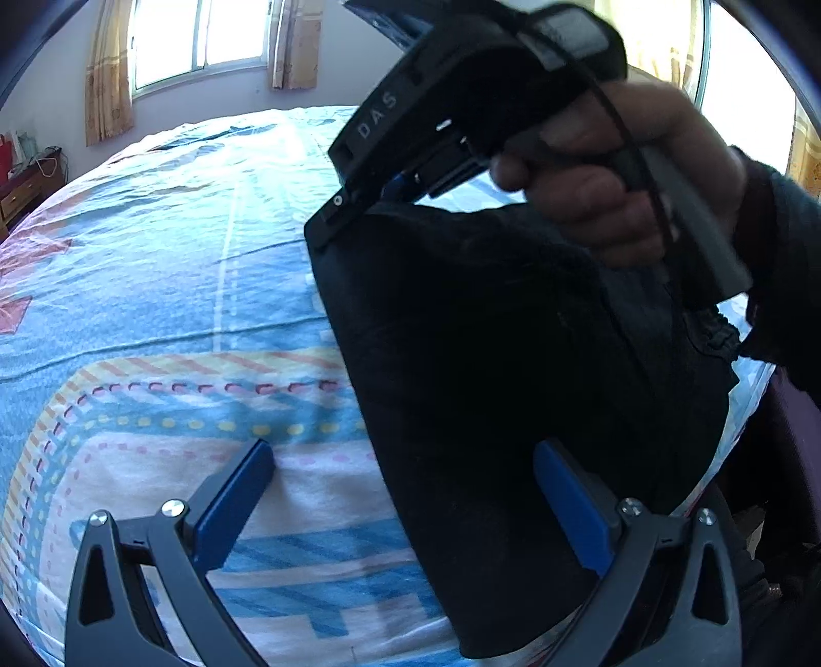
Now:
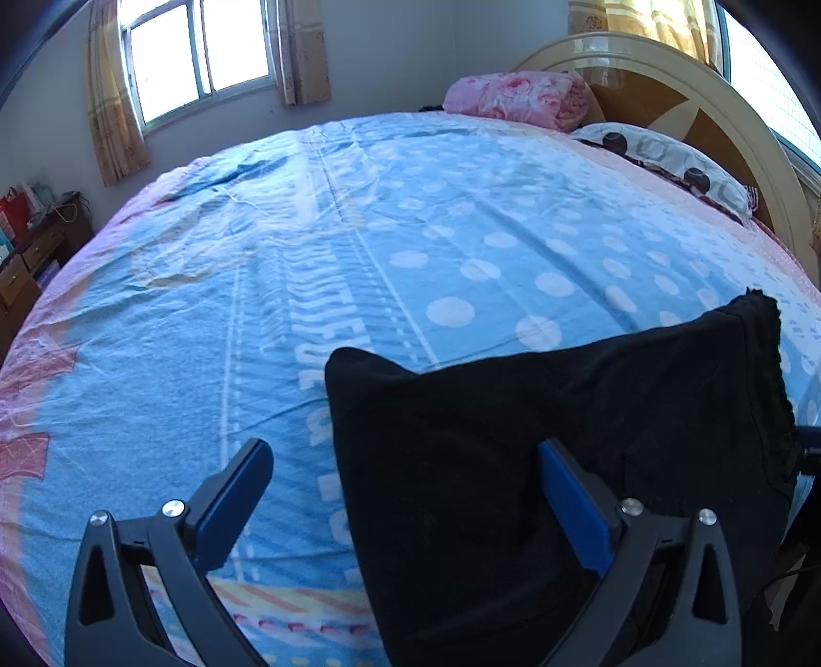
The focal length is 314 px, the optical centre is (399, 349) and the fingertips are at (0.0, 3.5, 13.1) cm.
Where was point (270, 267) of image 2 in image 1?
[268, 179]
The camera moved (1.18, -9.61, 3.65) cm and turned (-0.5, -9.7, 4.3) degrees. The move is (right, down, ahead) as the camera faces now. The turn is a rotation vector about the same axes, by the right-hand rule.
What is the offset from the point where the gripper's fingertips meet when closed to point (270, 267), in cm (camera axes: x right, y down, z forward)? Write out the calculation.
In image 1: (268, 179)
Lens distortion: too large to triangulate
Estimated depth ≈ 25.3 cm
Right of the camera ≈ -11.4 cm
Down from the camera ≈ -7.2 cm
Offset = (right, down, depth) − fingertips = (-11.4, -7.2, 25.3) − (0.0, 3.5, 13.1) = (-11.4, -10.7, 12.2) cm
Would closing now pinch that exact spot? no
